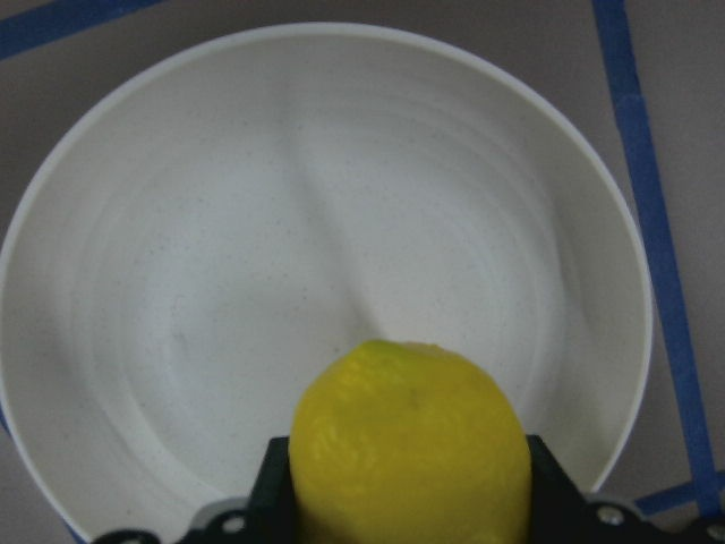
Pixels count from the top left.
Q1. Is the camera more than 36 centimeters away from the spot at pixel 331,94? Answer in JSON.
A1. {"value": false}

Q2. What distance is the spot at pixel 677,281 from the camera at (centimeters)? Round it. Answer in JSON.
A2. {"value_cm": 19}

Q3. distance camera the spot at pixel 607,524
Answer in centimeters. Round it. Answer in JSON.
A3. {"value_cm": 10}

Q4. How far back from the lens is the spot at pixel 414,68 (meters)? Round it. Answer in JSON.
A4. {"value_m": 0.14}

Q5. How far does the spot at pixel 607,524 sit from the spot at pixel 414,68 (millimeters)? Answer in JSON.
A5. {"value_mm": 119}

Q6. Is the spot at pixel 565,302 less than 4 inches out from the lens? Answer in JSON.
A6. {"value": false}

